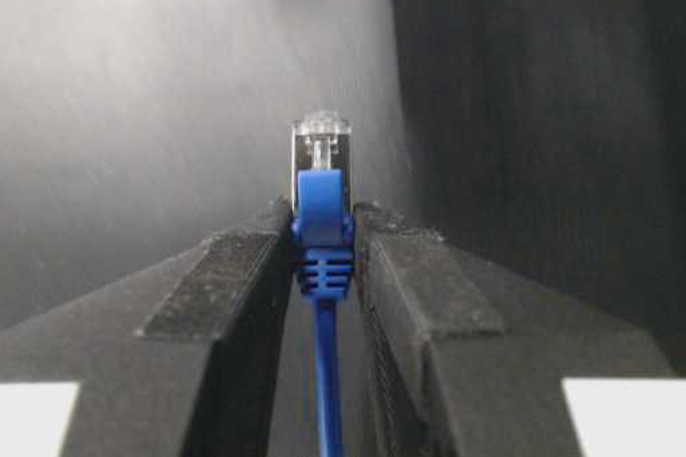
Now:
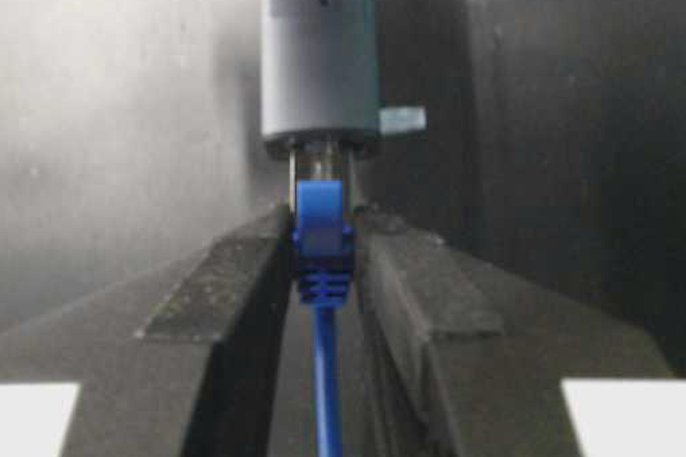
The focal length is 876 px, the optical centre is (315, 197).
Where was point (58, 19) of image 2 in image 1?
out of view
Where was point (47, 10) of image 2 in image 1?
out of view
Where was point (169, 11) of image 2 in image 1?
out of view
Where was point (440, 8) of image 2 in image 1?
out of view
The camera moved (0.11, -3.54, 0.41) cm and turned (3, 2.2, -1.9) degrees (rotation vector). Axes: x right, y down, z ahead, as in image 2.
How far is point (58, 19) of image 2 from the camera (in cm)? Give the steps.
Match in image 1: out of view, so can't triangulate
Estimated depth ≈ 24.1 cm
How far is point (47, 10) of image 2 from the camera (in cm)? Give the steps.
Match in image 1: out of view, so can't triangulate
Estimated depth ≈ 24.2 cm
